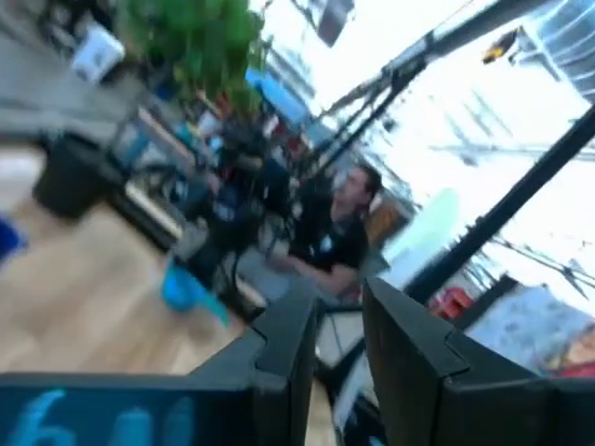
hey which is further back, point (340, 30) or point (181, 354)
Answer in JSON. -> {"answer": "point (340, 30)"}
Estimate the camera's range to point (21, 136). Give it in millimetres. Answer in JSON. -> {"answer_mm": 678}
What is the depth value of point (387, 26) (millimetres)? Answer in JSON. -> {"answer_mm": 3786}
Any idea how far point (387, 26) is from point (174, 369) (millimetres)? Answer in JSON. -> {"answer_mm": 3997}
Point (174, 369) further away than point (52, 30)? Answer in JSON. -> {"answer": false}
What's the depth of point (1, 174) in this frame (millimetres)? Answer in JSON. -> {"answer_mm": 573}
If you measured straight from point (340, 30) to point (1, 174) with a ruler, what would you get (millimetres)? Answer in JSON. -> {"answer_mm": 3963}
